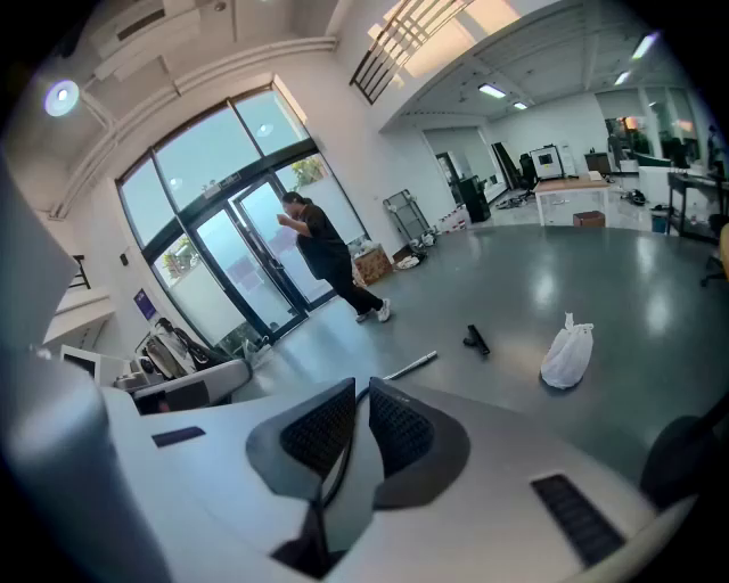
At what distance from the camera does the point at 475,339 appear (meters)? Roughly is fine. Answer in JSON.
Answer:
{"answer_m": 1.0}
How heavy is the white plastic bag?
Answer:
I can't tell its weight from the photo.
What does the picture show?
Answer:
A tilted fisheye view of a large room with a shiny floor, where a person in dark clothes walks by glass doors and a white plastic bag and a few other items lie on the floor in front of a gripper.
